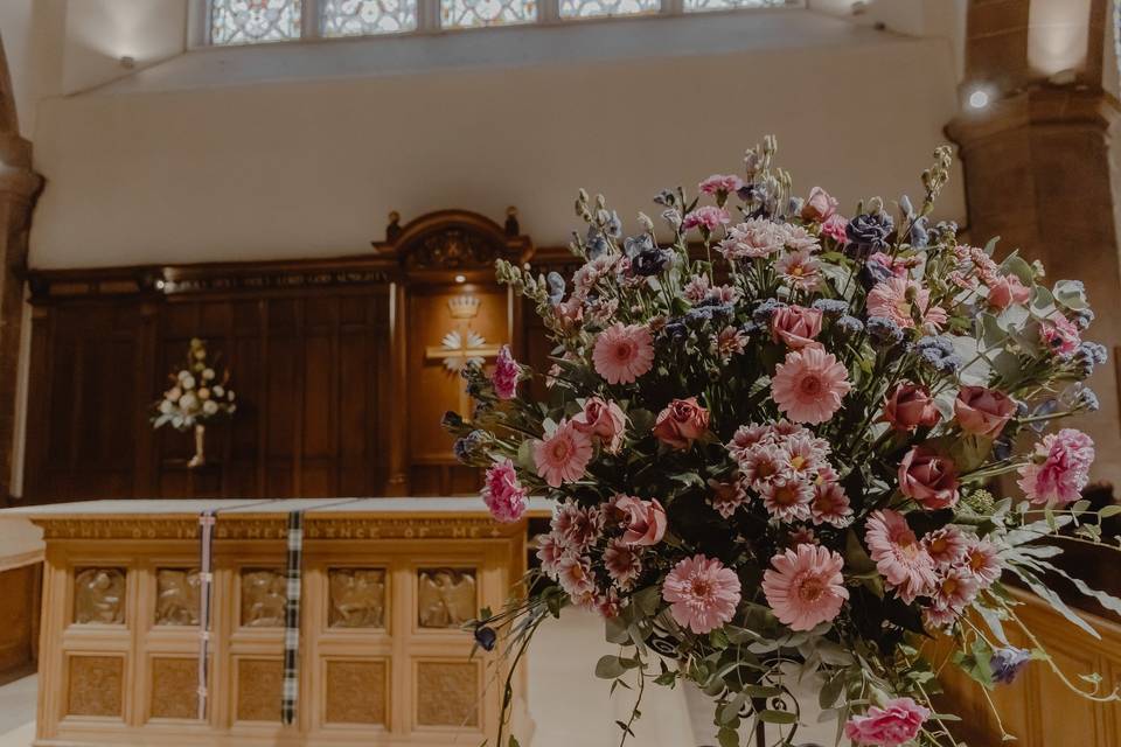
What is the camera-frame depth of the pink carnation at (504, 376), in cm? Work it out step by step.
Edges: (510, 348), (497, 396)
Actual size across the line of sight: about 7.0 cm
Size in pixels = sqrt((510 - 497)^2 + (396 - 348)^2) = 50 px
Focal length: about 800 px
Depth = focal length * actual size / size in pixels = 800 * 7.0 / 50 = 112.0 cm
